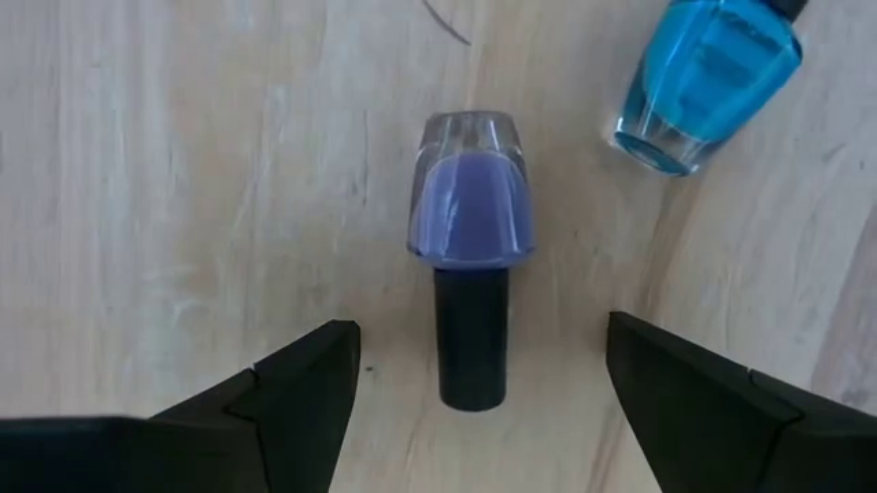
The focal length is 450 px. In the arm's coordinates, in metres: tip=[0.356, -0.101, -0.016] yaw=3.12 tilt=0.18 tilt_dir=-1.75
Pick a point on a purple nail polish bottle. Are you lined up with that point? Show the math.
Purple nail polish bottle: at (469, 260)
Going straight down, the gripper lands at: (483, 328)
Offset right in the picture ≈ -0.006 m
Offset up in the picture ≈ 0.022 m
Picture right, in the arm's axes = (cos(yaw), sin(yaw)) = (cos(3.12), sin(3.12)) = (-1.000, 0.022)
Picture up, in the arm's axes = (-sin(yaw), cos(yaw)) = (-0.022, -1.000)
Move = offset right * picture right + offset up * picture up = -0.006 * (-1.000, 0.022) + 0.022 * (-0.022, -1.000) = (0.006, -0.022) m
Goal = tip + move = (0.356, -0.101) + (0.006, -0.022) = (0.362, -0.123) m
Distance to move = sqrt(0.006^2 + (-0.022)^2) = 0.023 m
Lined up (within 0.02 m)? 0.023 >= 0.02, so no
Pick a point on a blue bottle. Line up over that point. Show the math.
Blue bottle: at (706, 69)
Going straight down, the gripper lands at: (483, 328)
Offset right in the picture ≈ 0.035 m
Offset up in the picture ≈ 0.055 m
Picture right, in the arm's axes = (cos(yaw), sin(yaw)) = (cos(3.12), sin(3.12)) = (-1.000, 0.022)
Picture up, in the arm's axes = (-sin(yaw), cos(yaw)) = (-0.022, -1.000)
Move = offset right * picture right + offset up * picture up = 0.035 * (-1.000, 0.022) + 0.055 * (-0.022, -1.000) = (-0.036, -0.054) m
Goal = tip + move = (0.356, -0.101) + (-0.036, -0.054) = (0.320, -0.155) m
Distance to move = sqrt((-0.036)^2 + (-0.054)^2) = 0.065 m
Lined up to begin with (within 0.02 m)? 0.065 >= 0.02, so no
